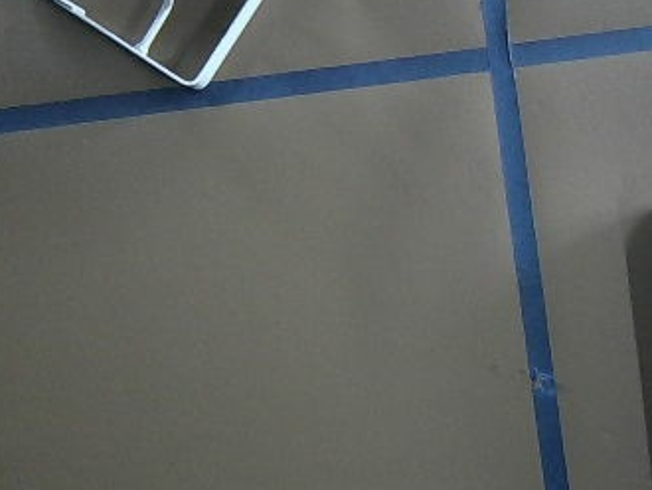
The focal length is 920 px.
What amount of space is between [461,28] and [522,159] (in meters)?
0.059

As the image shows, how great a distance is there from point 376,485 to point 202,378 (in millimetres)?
82

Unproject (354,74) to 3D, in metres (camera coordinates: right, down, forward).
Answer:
(0.012, -0.069, 0.371)

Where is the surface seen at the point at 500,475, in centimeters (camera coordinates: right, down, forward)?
(7.1, 9.4, 37.2)

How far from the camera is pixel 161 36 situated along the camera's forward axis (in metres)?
0.375

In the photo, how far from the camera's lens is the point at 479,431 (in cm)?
37.2

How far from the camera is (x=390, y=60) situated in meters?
0.370

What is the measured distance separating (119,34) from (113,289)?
10.2 cm

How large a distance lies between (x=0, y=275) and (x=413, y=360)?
0.169 metres

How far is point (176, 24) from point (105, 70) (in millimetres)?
34

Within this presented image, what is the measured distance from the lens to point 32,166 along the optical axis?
382mm

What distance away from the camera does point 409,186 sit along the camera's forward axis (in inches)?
14.61

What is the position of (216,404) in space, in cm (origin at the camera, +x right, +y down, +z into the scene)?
(-4.4, 6.4, 38.0)

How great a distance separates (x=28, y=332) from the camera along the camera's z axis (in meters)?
0.385

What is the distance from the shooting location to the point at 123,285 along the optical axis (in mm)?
381

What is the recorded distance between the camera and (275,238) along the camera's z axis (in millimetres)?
376

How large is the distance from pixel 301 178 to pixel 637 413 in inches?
6.59

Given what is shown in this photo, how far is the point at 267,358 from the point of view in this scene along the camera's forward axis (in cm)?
37.8
